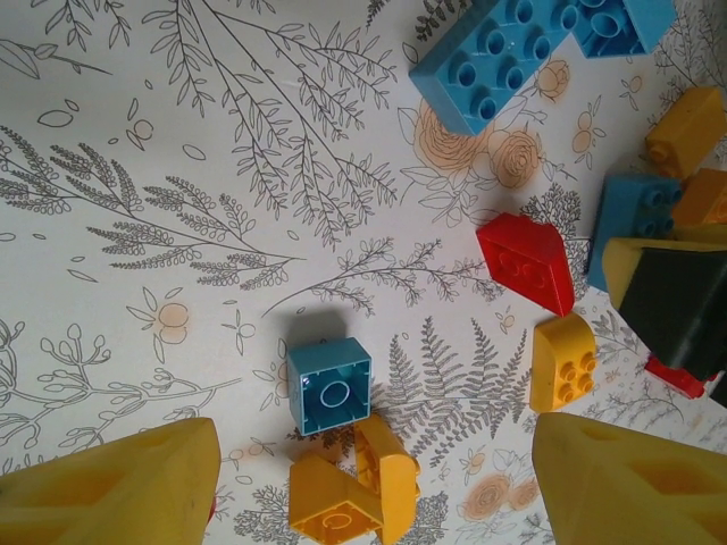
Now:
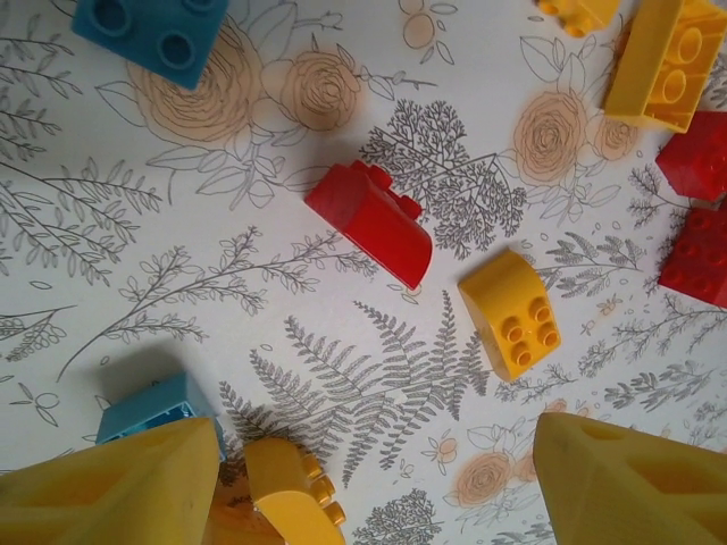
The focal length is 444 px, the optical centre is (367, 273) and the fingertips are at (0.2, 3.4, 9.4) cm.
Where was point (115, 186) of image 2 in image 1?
[374, 179]
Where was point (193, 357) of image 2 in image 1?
[357, 328]
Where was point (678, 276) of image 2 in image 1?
[662, 366]
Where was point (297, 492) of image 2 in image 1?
[409, 458]
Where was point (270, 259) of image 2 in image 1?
[438, 267]
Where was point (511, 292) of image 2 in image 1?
[575, 343]
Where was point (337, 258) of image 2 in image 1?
[476, 281]
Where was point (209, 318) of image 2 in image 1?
[381, 299]
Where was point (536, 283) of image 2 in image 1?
[591, 341]
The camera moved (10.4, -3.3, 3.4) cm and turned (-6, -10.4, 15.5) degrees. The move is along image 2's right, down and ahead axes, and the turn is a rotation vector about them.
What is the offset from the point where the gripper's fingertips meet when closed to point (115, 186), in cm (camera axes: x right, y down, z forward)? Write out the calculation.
In image 1: (374, 179)
Lens distortion: small
Without the rotation = (374, 179) rotated by (6, 10.4, -15.5) degrees = (423, 118)
Shift in x = 423 - 115 = 308 px
Pixels from centre = 423 - 367 = 56 px
Depth = (focal length * move right - pixels from centre * move ahead) / shift = (444 * 10.4 - 56 * 3.4) / 308 = (4617.6 - 190.4) / 308 = 4427.2 / 308 = 14.4 cm
Right of the camera = (x - centre x) * depth / focal length = (115 - 367) * 14.4 / 444 = -8.2 cm
Down from the camera = (y - centre y) * depth / focal length = (186 - 273) * 14.4 / 444 = -2.8 cm
From the fingertips = (right, down, depth) - fingertips = (-8.2, -2.8, 14.4) - (0.2, 3.4, 9.4) = (-8.4, -6.2, 5.0) cm
Between the fingers? no
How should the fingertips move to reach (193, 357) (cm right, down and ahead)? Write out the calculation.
In image 1: (357, 328)
Lens distortion: small
Without the rotation = (357, 328) rotated by (6, 10.4, -15.5) degrees = (446, 272)
Shift in x = 446 - 193 = 253 px
Pixels from centre = 446 - 367 = 79 px
Depth = (focal length * move right - pixels from centre * move ahead) / shift = (444 * 10.4 - 79 * 3.4) / 253 = (4617.6 - 268.6) / 253 = 4349 / 253 = 17.2 cm
Right of the camera = (x - centre x) * depth / focal length = (193 - 367) * 17.2 / 444 = -6.7 cm
Down from the camera = (y - centre y) * depth / focal length = (357 - 273) * 17.2 / 444 = 3.3 cm
From the fingertips = (right, down, depth) - fingertips = (-6.7, 3.3, 17.2) - (0.2, 3.4, 9.4) = (-6.9, -0.1, 7.8) cm
Between the fingers? no
